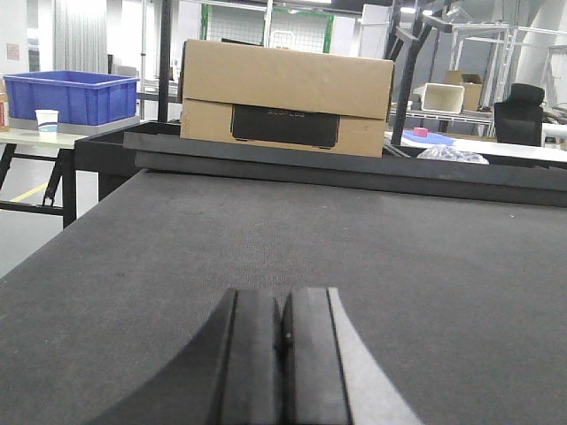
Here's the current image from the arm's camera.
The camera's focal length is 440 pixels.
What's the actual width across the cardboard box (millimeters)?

207 mm

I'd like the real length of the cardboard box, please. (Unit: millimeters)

452 mm

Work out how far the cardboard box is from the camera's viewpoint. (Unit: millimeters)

930 mm

